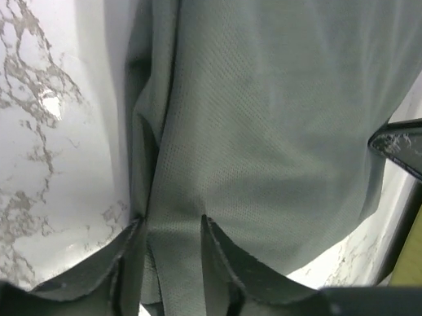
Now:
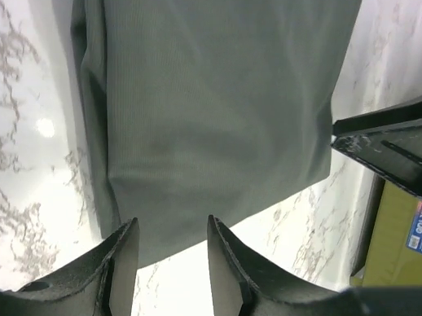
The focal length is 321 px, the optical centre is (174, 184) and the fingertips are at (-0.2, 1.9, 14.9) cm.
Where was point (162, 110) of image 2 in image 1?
[222, 158]
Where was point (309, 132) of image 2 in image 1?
[366, 166]
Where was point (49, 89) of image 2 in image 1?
[91, 135]
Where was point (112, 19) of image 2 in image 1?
[182, 54]
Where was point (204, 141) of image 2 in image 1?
[264, 191]
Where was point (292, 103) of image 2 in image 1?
[357, 141]
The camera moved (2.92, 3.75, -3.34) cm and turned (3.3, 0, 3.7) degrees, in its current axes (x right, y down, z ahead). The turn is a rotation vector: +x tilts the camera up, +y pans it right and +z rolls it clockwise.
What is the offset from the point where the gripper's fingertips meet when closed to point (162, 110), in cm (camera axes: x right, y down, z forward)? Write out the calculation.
Same point in image 1: (222, 158)
Lens distortion: small
With the camera's turn undone = (222, 158) rotated by (-3.3, 0, -3.7) degrees = (221, 174)
Shift in y = 174 − 110 = 64 px
Pixels from centre = 174 − 184 = -10 px
Depth = (focal length × move down − pixels from centre × move ahead) / shift = (321 × 3.75 − (-10) × (-3.34)) / 64 = (1203.75 − 33.4) / 64 = 1170.35 / 64 = 18.3 cm
Right of the camera = (x − centre x) × depth / focal length = (162 − 174) × 18.3 / 321 = -0.7 cm
Down from the camera = (y − centre y) × depth / focal length = (110 − 184) × 18.3 / 321 = -4.2 cm
From the fingertips = (right, down, depth) − fingertips = (-0.7, -4.2, 18.3) − (-0.2, 1.9, 14.9) = (-0.5, -6.1, 3.4) cm
Between the fingers? no
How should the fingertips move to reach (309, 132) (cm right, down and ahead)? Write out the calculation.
Same point in image 1: (366, 166)
Lens distortion: small
With the camera's turn undone = (366, 166) rotated by (-3.3, 0, -3.7) degrees = (365, 172)
Shift in x = 365 − 309 = 56 px
Pixels from centre = 365 − 174 = 191 px
Depth = (focal length × move right − pixels from centre × move ahead) / shift = (321 × 2.92 − 191 × (-3.34)) / 56 = (937.32 − (-637.94)) / 56 = 1575.26 / 56 = 28.1 cm
Right of the camera = (x − centre x) × depth / focal length = (309 − 174) × 28.1 / 321 = 11.8 cm
Down from the camera = (y − centre y) × depth / focal length = (132 − 184) × 28.1 / 321 = -4.6 cm
From the fingertips = (right, down, depth) − fingertips = (11.8, -4.6, 28.1) − (-0.2, 1.9, 14.9) = (12.0, -6.5, 13.2) cm
Between the fingers? no
